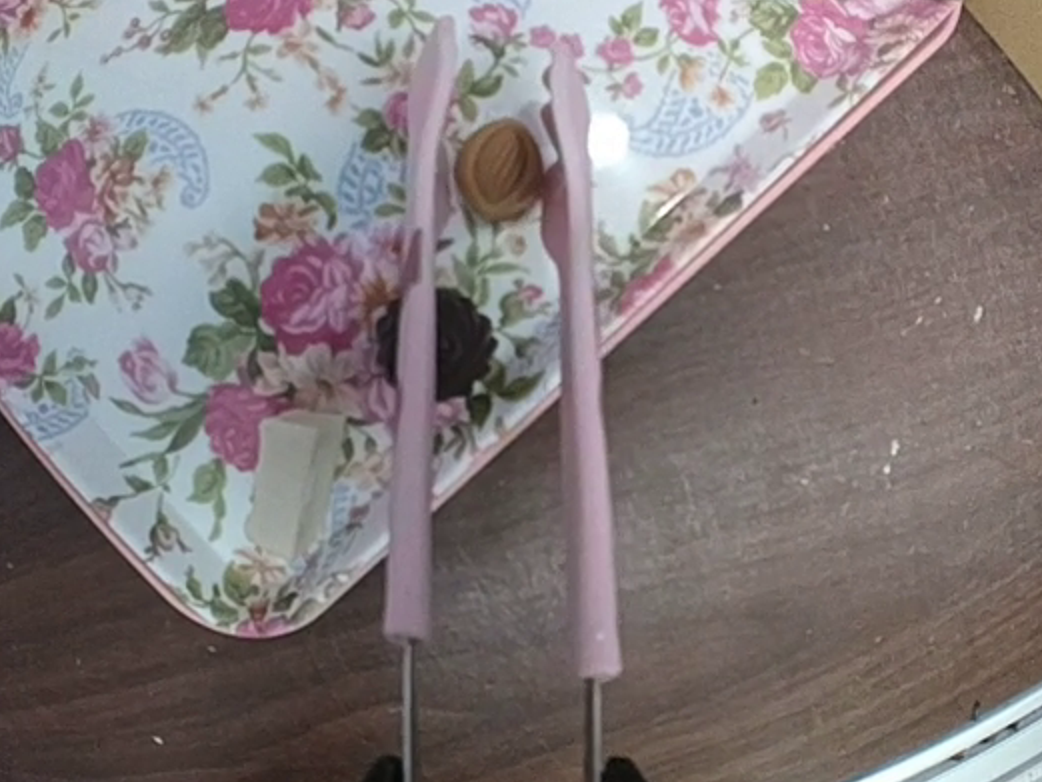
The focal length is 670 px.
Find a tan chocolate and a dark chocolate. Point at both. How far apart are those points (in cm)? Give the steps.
Tan chocolate: at (497, 165), depth ≈ 15.0 cm
Dark chocolate: at (455, 341), depth ≈ 16.3 cm
Offset across the image ≈ 4.2 cm
Depth offset = 16.3 - 15.0 = 1.3 cm
Straight-line distance = sqrt(offset across the image^2 + depth offset^2) = sqrt(4.2^2 + 1.3^2) = 4.4 cm
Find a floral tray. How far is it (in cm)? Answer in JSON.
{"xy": [101, 121], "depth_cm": 15.5}
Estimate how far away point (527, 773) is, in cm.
20.5
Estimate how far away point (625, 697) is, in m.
0.197
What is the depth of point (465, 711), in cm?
20.0
